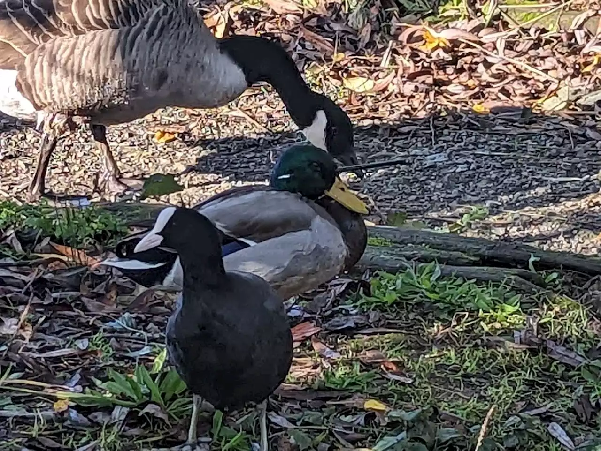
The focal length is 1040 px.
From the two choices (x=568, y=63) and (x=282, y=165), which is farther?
(x=568, y=63)

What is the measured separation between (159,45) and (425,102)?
2731 mm

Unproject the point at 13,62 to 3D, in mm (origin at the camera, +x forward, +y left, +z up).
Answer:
(6410, 1763, 1003)

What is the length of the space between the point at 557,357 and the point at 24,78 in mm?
3776

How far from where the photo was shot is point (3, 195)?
22.0ft

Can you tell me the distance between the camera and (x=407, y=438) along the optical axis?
3.40 meters

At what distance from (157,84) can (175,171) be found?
99 centimetres

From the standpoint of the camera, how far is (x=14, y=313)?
14.1 feet

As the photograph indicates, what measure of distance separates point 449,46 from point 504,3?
3.42 ft

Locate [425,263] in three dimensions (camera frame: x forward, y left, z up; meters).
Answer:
(5.05, -0.60, -0.18)

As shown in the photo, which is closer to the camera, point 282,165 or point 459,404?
point 459,404

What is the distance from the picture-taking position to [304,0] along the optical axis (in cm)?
1016

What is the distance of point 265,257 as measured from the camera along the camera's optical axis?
13.9ft

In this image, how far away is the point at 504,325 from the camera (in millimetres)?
4465

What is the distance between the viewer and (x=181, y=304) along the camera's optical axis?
3328mm

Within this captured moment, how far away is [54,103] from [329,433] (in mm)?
3622

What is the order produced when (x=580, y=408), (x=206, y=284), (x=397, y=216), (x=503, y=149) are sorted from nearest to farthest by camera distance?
1. (x=206, y=284)
2. (x=580, y=408)
3. (x=397, y=216)
4. (x=503, y=149)

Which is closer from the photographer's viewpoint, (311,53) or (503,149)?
(503,149)

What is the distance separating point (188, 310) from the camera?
3.21 meters

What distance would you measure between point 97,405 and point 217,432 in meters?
0.44

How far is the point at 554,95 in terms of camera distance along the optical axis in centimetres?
838

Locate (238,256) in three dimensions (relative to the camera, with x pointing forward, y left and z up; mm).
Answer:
(4242, 251, -127)

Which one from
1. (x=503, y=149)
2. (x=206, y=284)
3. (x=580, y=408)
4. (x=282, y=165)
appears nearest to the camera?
(x=206, y=284)
